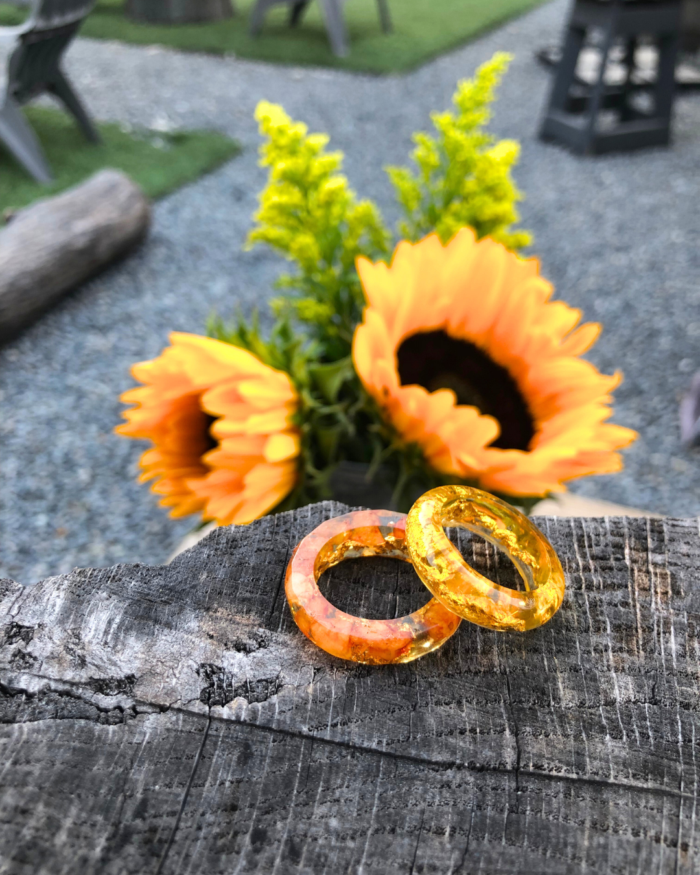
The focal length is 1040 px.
<question>Camera-to-resin ring @ (x=347, y=625) range, in inches? Number only.</question>
<answer>5.6</answer>
<question>Before I pick it up, is the resin ring @ (x=347, y=625) wider than 0.46in? True or false?</question>
<answer>true</answer>
<question>What does the ring hole @ (x=374, y=588) measure lengthwise, in inches? Number only.</question>
<answer>0.6</answer>
<question>Depth estimate for the ring hole @ (x=374, y=588), please. I need it in inches. Number only.</question>
<answer>6.1</answer>
<question>What distance is there between the ring hole @ (x=374, y=588) and the resin ring @ (x=347, y=625), in inches? Number only.</question>
<answer>0.6</answer>
